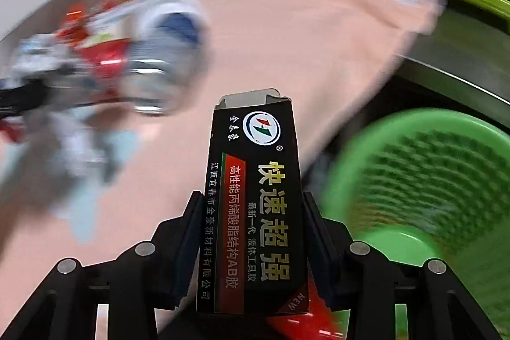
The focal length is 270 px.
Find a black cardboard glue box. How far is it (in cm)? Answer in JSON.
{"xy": [257, 197], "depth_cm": 11.4}
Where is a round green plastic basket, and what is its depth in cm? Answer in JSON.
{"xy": [452, 205], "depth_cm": 28.6}
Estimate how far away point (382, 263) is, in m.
0.068
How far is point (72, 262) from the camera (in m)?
0.065
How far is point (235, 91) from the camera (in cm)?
25.4
